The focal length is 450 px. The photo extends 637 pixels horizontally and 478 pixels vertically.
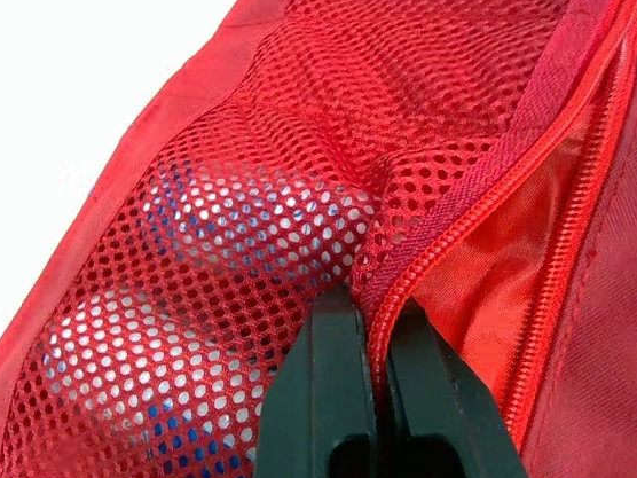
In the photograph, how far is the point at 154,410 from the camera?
0.306 ft

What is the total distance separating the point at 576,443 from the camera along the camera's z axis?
0.272 ft

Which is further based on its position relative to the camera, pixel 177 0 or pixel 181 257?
pixel 177 0

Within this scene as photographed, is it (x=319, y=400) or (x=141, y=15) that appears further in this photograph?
(x=141, y=15)

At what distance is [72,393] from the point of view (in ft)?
0.329

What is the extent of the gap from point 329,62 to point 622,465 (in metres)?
0.116

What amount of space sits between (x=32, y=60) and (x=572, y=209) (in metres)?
0.256

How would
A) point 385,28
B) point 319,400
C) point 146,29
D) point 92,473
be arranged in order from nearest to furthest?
point 319,400
point 92,473
point 385,28
point 146,29

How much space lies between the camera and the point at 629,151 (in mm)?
101

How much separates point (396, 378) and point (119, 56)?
204mm

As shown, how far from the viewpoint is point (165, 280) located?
108 mm

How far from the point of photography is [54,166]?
0.185 metres

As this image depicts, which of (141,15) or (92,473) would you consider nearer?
(92,473)

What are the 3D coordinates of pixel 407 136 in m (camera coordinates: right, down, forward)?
(0.021, -0.023, 0.106)

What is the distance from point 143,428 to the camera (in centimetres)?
9.3

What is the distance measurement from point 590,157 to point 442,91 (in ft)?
0.118

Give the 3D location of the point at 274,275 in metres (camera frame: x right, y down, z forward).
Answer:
(-0.010, 0.008, 0.102)

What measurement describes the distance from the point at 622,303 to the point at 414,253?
4.7cm

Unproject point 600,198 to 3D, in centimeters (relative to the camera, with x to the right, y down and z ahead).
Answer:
(6.1, -0.9, 9.8)

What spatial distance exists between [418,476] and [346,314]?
0.026 metres

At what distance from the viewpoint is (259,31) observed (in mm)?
150

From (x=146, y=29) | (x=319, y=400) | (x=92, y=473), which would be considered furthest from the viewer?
(x=146, y=29)

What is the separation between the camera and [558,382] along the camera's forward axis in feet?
0.283
